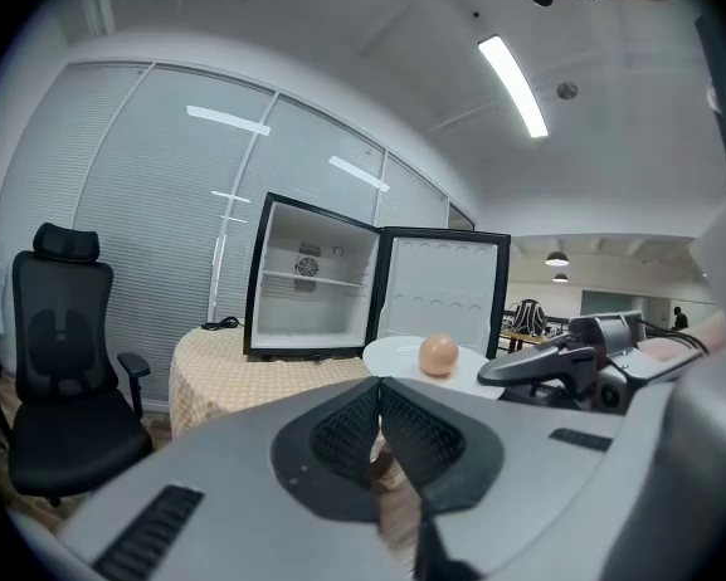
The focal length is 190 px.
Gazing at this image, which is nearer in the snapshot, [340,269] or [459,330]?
[459,330]

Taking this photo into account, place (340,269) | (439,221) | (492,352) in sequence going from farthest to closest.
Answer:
(439,221)
(340,269)
(492,352)

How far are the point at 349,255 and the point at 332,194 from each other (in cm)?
81.9

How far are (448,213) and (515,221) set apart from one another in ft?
4.301

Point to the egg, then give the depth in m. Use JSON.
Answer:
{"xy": [438, 354], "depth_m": 0.174}

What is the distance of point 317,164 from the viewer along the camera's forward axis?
1.262 meters

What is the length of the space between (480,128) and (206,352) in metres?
3.749

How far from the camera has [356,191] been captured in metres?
1.479

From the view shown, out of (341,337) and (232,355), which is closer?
(232,355)

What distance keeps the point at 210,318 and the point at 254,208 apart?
0.743 m

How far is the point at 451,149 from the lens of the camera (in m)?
2.193

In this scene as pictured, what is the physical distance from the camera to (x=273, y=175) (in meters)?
1.106

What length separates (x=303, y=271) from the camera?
742mm

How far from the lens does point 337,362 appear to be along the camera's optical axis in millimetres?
603

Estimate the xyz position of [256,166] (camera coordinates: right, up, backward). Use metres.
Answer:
(-0.715, 0.813, -1.033)

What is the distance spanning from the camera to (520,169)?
2.295 m

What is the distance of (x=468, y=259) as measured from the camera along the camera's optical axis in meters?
0.532

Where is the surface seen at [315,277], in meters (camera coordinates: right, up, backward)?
(-0.198, 0.054, -0.775)

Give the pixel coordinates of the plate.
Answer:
(399, 356)
